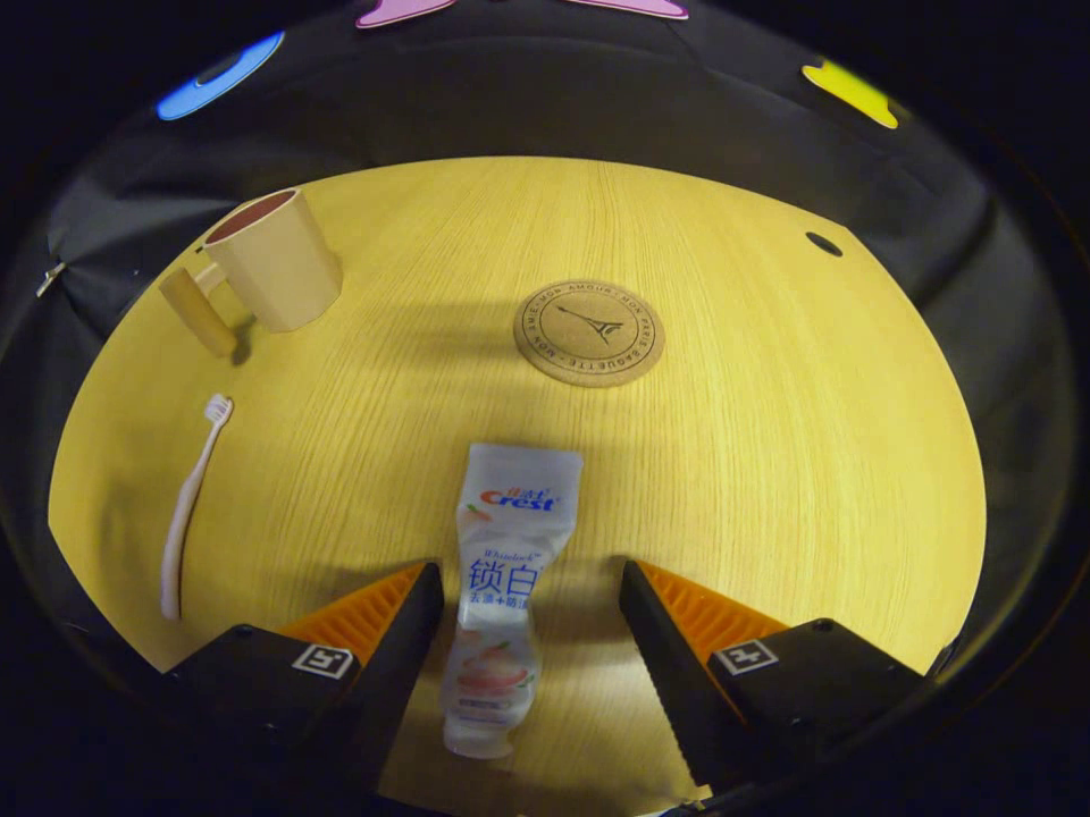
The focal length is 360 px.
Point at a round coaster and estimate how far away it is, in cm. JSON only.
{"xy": [589, 333], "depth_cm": 21.3}
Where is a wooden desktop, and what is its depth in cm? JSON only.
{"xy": [774, 454], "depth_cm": 17.2}
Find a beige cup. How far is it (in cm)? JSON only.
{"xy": [275, 259], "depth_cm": 16.7}
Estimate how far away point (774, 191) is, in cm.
33.9
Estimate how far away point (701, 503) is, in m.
0.161
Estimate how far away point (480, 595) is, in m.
0.129
